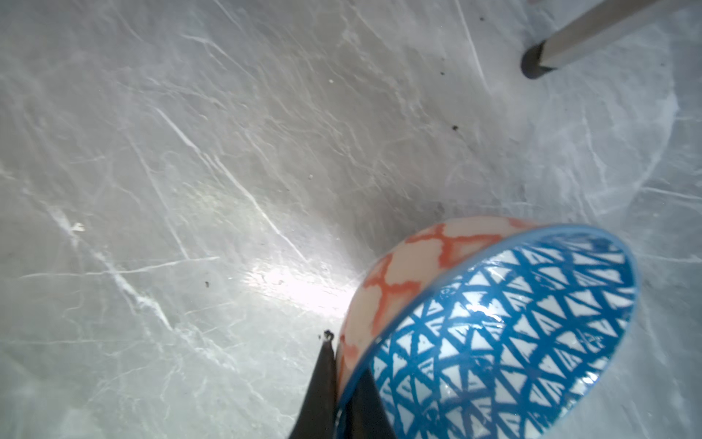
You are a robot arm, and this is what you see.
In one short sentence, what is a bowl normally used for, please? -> It is normally used for holding or serving food.
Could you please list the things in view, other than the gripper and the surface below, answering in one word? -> Bowl
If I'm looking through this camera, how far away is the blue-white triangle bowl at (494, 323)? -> Measured from the camera, the blue-white triangle bowl at (494, 323) is 4.8 in away.
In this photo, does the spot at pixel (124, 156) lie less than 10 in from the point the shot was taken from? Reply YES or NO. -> YES
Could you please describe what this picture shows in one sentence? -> A dark gripper holds a patterned bowl by its rim above a shiny grey marble-look surface with white veins and a few dark specks.
